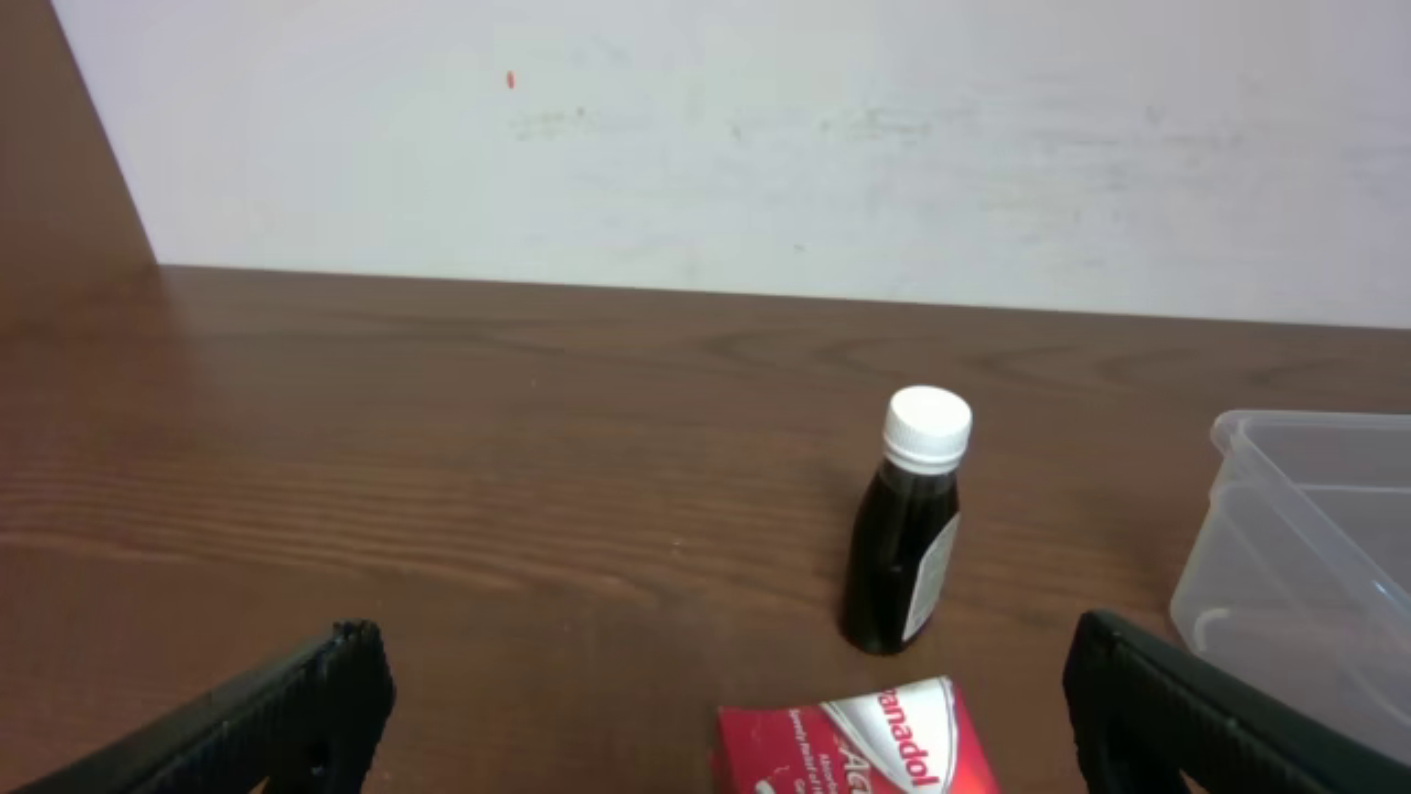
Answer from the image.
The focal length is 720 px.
Suppose the white cap @ (929, 415) gets flicked horizontally so it leaves the picture as soon as possible. Does it go right or left?
right
If the robot turns its camera a little to the right, does the white cap @ (929, 415) move toward the middle of the view?
yes
